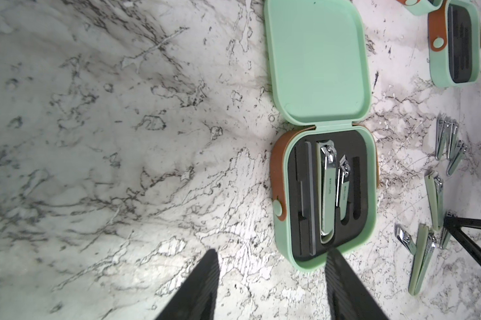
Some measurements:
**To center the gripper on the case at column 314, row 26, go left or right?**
right

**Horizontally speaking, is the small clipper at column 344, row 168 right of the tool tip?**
yes

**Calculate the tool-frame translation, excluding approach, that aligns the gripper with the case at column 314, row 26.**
4.1 centimeters right, 8.3 centimeters up

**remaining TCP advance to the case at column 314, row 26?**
approximately 14.6 centimeters

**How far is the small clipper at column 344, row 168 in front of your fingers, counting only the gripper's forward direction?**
approximately 10.1 centimeters

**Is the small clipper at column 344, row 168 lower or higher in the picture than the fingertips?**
higher

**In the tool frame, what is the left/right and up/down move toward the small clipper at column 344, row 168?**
7.0 centimeters right, 2.5 centimeters down

